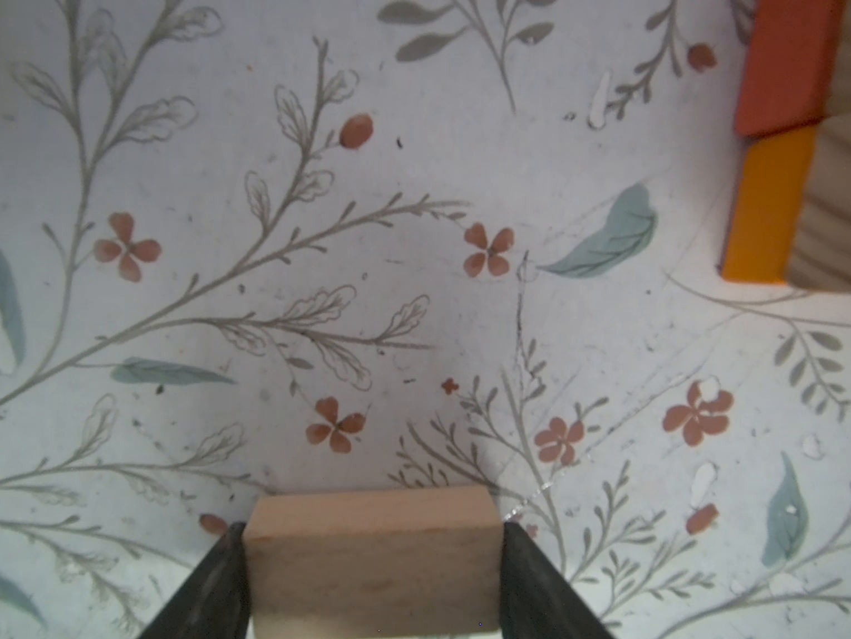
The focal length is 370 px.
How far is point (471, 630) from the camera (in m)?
0.090
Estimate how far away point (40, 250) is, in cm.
8.6
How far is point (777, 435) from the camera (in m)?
0.097
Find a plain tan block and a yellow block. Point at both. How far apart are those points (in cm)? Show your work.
Plain tan block: pixel (363, 565), depth ≈ 8.6 cm
Yellow block: pixel (778, 156), depth ≈ 7.6 cm
Offset in the image plane ≈ 11.9 cm
Depth offset = 8.6 - 7.6 = 1.0 cm
Distance = √(offset in the image plane² + depth offset²) = √(11.9² + 1.0²) = 11.9 cm
